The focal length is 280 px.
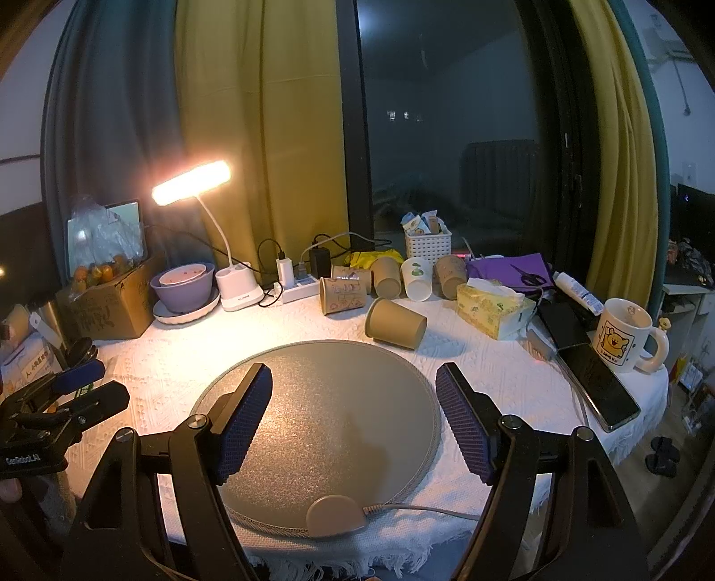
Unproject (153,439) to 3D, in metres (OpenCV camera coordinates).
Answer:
(-0.066, 0.048, 0.062)

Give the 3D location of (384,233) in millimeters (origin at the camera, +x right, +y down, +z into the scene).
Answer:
(85, -166, 764)

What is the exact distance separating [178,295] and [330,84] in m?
0.614

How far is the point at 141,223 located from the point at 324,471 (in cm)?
70.9

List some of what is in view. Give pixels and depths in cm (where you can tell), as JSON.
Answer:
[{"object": "plain brown paper cup", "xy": [396, 322], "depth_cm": 40.5}, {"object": "power strip", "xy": [299, 291], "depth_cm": 60.3}, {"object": "cardboard box", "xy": [104, 308]}, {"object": "tissue pack", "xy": [494, 308], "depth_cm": 39.6}, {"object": "round grey mat", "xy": [322, 429], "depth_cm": 28.2}]

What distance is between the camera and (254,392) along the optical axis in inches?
3.61

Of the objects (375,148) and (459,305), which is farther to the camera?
(375,148)

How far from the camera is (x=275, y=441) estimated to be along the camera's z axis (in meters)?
0.266

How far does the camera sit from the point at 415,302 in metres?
0.548

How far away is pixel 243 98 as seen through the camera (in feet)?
1.605

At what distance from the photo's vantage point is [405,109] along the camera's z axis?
71.5cm

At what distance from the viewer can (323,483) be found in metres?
0.217

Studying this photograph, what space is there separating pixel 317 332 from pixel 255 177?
0.398 m

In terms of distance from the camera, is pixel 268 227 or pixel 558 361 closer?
pixel 558 361

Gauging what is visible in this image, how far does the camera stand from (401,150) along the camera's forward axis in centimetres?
75.4

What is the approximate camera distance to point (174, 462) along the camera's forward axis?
5.2 cm

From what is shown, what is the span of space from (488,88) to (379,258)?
0.845m

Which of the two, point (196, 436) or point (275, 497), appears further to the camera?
point (275, 497)
